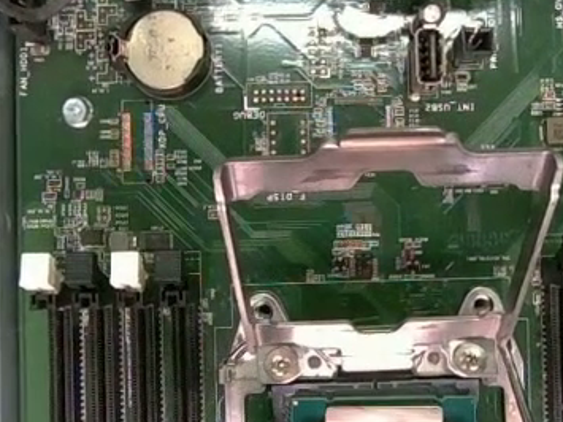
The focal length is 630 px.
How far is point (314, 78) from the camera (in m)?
0.162
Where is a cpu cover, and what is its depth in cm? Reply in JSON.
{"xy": [387, 162], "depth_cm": 10.9}
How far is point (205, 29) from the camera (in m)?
0.161
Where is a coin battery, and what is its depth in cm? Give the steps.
Position in the image: (168, 49)
Edge pixels: (139, 17), (190, 93)
Size in pixels = √((190 - 139)² + (93 - 17)²) = 92 px
Real size ≈ 2.2 cm
Depth = focal length × real size / size in pixels = 630 × 2.2 / 92 = 15.1 cm
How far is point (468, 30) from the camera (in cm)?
15.4
